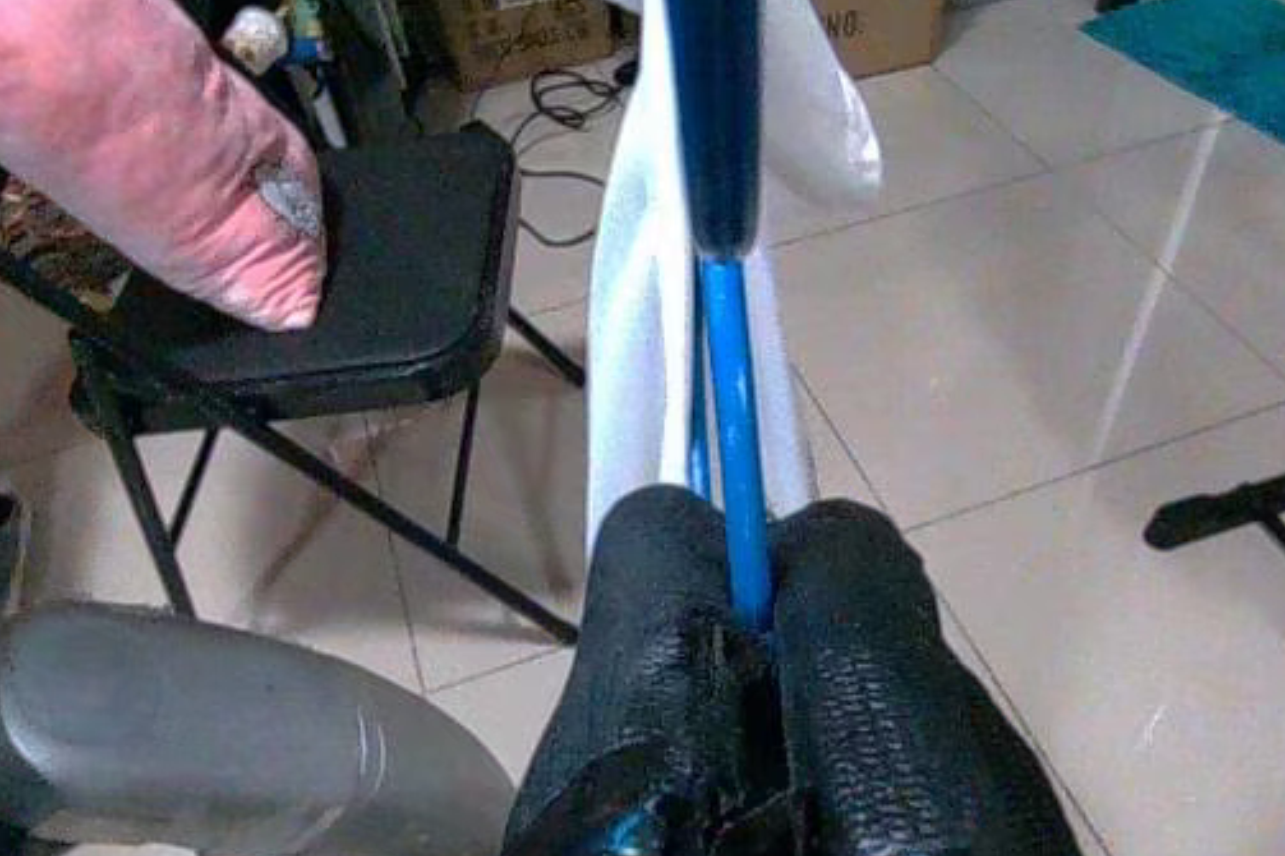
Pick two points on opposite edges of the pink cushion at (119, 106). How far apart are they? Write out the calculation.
True size ≈ 19.1 cm
Edge pixels: (54, 197), (186, 15)
Apparent size = sqrt((186 - 54)^2 + (197 - 15)^2) = 225 px
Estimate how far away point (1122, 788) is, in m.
0.961
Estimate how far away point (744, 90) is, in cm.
7.2
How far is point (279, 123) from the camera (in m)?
0.955
